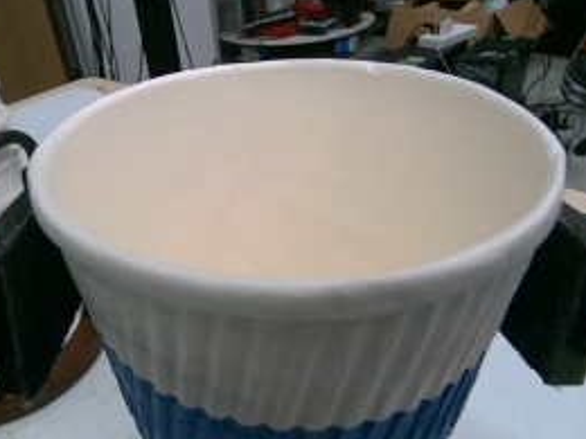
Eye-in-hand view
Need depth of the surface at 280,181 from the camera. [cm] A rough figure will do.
Around 10 cm
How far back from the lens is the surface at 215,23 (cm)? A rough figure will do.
Around 248 cm
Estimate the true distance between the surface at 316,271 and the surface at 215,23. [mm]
Around 2613 mm
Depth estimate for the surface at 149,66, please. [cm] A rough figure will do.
Around 140 cm
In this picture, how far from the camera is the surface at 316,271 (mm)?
Around 111 mm
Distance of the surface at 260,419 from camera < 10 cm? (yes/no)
Yes
